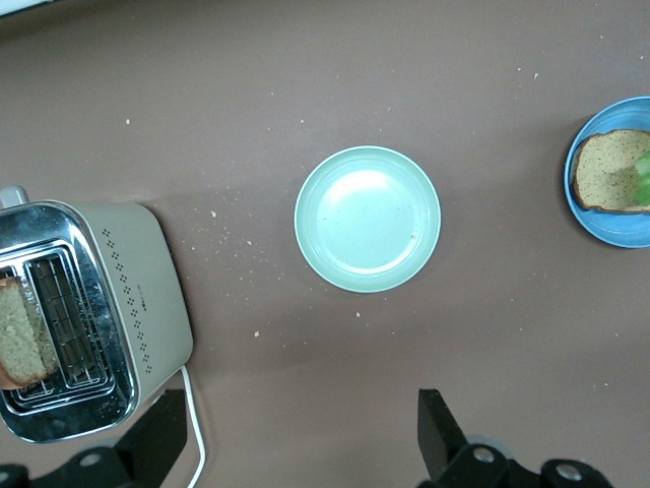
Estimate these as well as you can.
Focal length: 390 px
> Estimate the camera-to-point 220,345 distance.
Roughly 58 cm.
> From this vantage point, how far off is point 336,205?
Roughly 55 cm.
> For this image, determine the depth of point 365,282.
Roughly 56 cm.
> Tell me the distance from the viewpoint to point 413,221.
Roughly 55 cm.
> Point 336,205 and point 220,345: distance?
Roughly 27 cm.
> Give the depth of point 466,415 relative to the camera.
Roughly 58 cm.
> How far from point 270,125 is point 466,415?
Roughly 51 cm.
